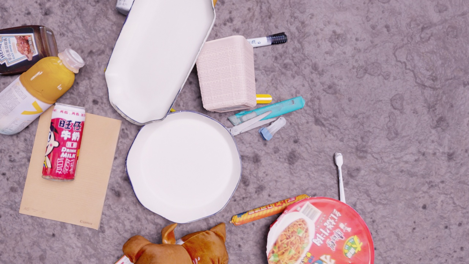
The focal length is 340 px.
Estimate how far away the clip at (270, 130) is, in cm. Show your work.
Edges: (261, 136), (286, 120)
Physical size ≈ 5.5 cm
Apparent size = √((286 - 261)² + (136 - 120)²) = 30 px
Depth = focal length × physical size / apparent size = 340 × 5.5 / 30 = 62.3 cm
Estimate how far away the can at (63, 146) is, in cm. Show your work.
Edges: (70, 105), (57, 180)
Physical size ≈ 13.6 cm
Apparent size = √((70 - 57)² + (180 - 105)²) = 76 px
Depth = focal length × physical size / apparent size = 340 × 13.6 / 76 = 60.8 cm
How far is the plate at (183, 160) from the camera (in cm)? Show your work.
Edges: (125, 167), (242, 167)
Physical size ≈ 21.2 cm
Apparent size = 242 - 125 = 117 px
Depth = focal length × physical size / apparent size = 340 × 21.2 / 117 = 61.6 cm
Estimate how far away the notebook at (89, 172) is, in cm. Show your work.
Edges: (87, 113), (64, 222)
Physical size ≈ 21.0 cm
Apparent size = √((87 - 64)² + (222 - 113)²) = 111 px
Depth = focal length × physical size / apparent size = 340 × 21.0 / 111 = 64.3 cm
